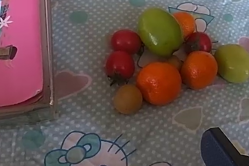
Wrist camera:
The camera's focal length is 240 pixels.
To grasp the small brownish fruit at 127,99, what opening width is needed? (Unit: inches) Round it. Around 1 inch
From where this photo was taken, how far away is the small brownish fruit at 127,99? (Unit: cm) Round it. Around 21 centimetres
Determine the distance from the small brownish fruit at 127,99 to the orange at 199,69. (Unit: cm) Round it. Around 8 centimetres
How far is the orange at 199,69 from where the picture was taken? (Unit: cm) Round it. Around 22 centimetres
